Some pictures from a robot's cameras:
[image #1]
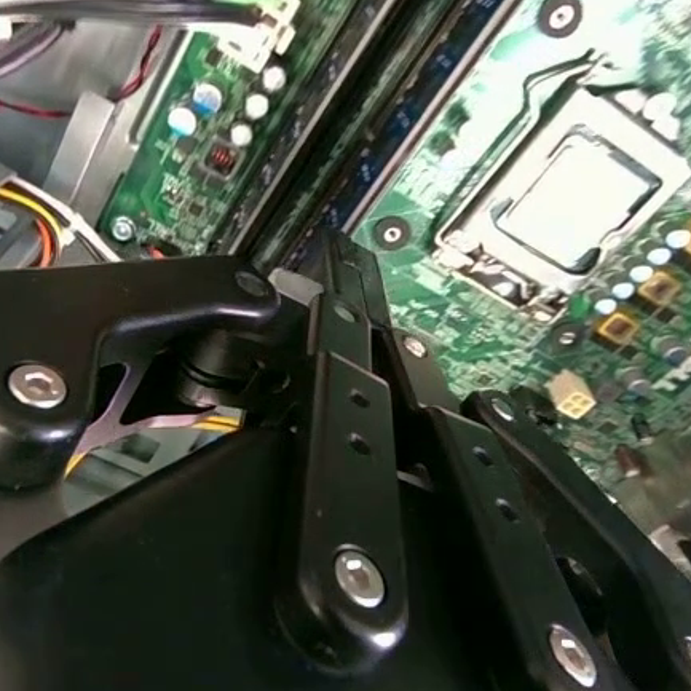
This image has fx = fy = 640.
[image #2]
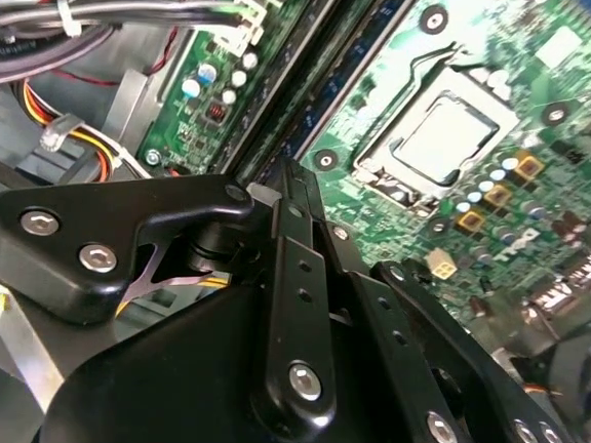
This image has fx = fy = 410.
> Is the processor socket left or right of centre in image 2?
right
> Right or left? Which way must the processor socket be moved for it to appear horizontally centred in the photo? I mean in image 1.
left
